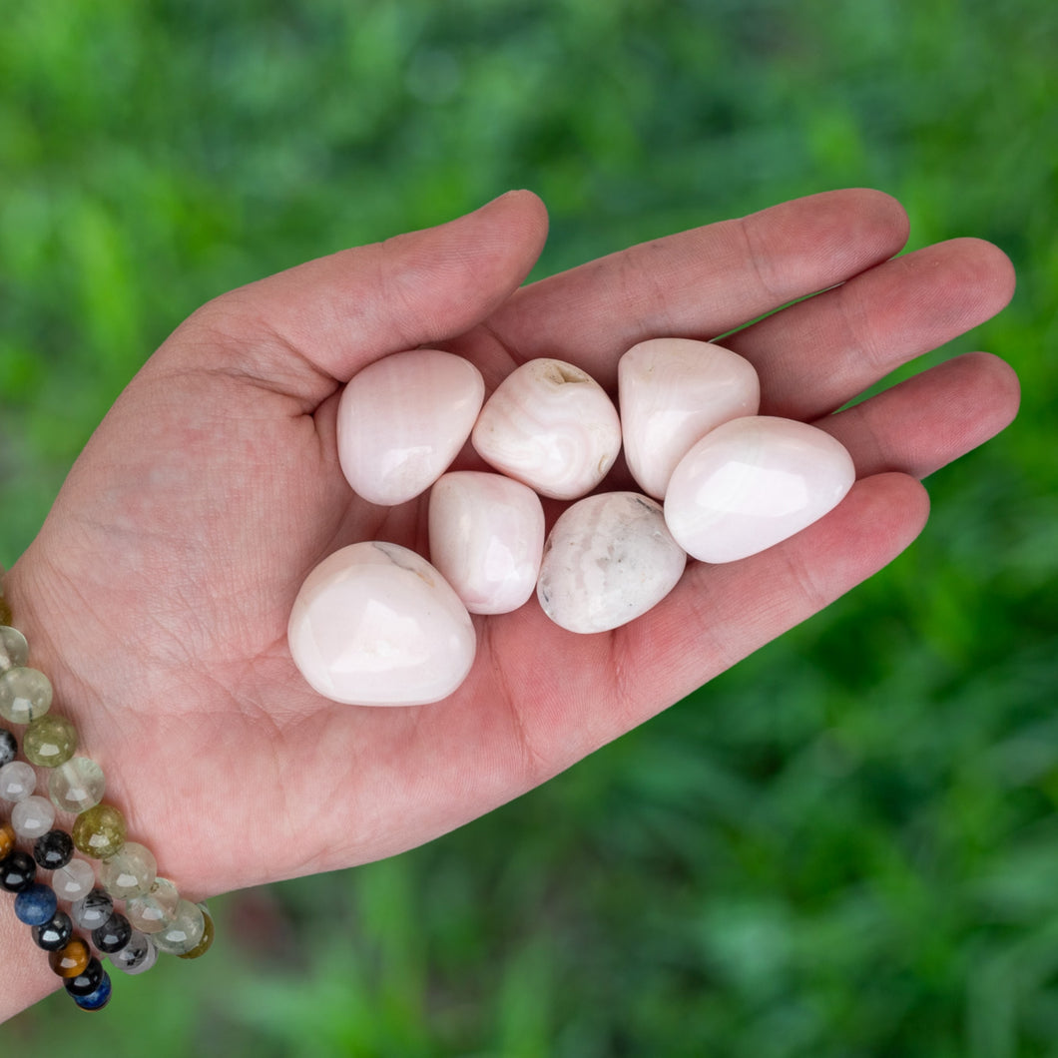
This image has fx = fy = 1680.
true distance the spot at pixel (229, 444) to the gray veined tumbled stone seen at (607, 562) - 7 cm
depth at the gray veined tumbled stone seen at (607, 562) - 29 cm
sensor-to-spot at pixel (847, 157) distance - 37 cm
